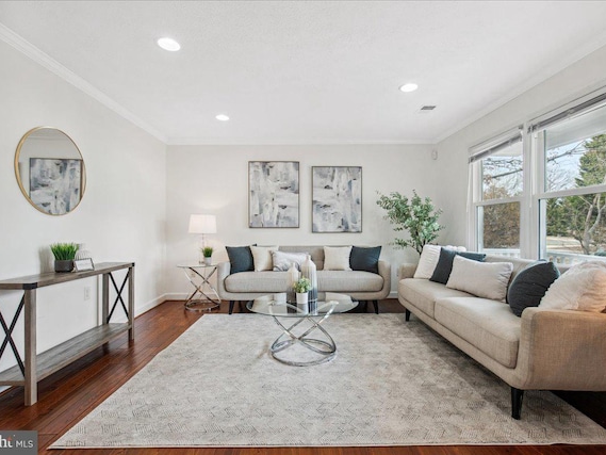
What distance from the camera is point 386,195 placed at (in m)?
4.97

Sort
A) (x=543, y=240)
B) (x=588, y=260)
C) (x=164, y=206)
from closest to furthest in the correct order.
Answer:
(x=588, y=260), (x=543, y=240), (x=164, y=206)

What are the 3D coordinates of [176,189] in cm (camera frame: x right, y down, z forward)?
(-202, -61, 497)

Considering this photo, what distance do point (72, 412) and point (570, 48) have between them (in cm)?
434

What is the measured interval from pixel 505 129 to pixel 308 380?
10.6 feet

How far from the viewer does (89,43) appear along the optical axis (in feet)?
7.74

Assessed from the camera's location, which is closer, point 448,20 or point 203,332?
point 448,20

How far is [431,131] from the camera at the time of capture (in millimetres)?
4549

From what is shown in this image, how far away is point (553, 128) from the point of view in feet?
9.21

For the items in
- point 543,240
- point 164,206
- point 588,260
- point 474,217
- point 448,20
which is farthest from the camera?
point 164,206

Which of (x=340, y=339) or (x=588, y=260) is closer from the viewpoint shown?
(x=588, y=260)

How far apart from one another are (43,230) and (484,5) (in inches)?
141

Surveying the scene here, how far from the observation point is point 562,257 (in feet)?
8.86

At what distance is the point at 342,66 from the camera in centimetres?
267

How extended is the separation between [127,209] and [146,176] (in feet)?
2.27

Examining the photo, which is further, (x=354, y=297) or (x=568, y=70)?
(x=354, y=297)

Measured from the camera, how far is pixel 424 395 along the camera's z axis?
6.77ft

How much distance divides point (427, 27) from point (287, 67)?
114cm

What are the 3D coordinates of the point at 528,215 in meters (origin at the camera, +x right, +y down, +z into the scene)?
(2.21, -0.12, 3.03)

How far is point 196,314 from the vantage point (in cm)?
409

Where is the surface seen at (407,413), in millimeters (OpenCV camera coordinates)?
(626, 1118, 1864)

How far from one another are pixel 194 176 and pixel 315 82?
2.78 metres

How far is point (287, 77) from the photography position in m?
2.87
